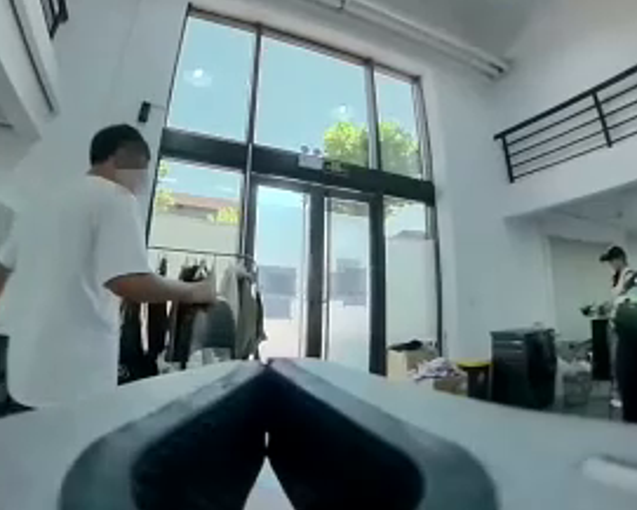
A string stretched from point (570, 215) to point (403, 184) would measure 348 cm.
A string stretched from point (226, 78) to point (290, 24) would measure 116 cm.
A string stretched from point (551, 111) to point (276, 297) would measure 443 cm.
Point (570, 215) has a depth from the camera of 556 cm.
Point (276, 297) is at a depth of 355 cm.
